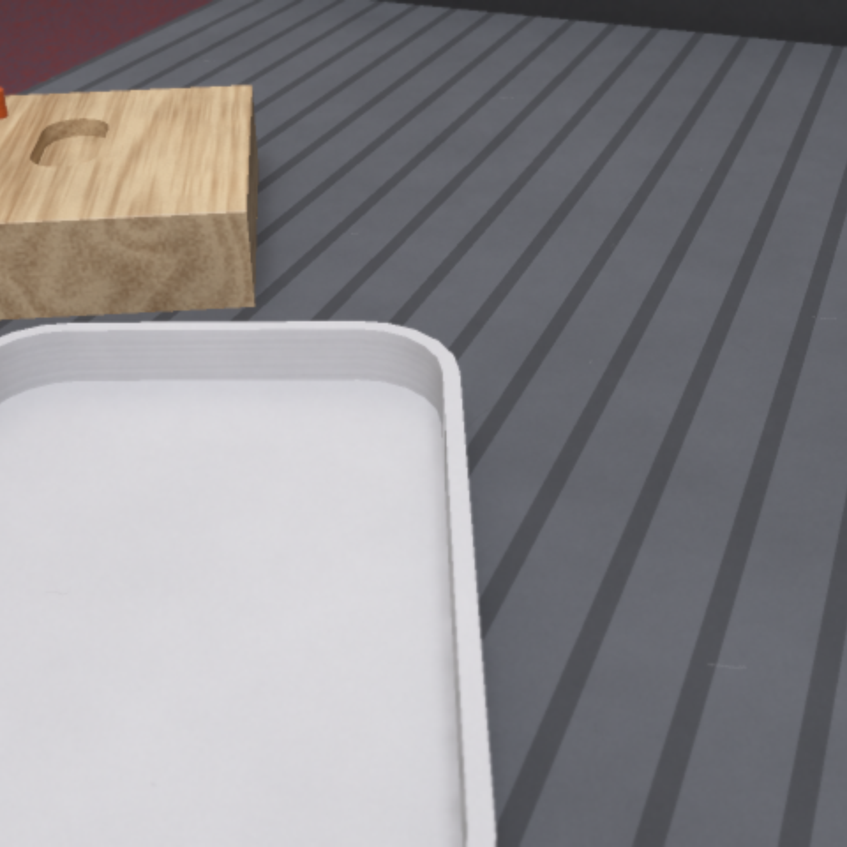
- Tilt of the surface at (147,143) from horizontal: 0°
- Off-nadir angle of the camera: 56°
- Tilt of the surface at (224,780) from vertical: 90°
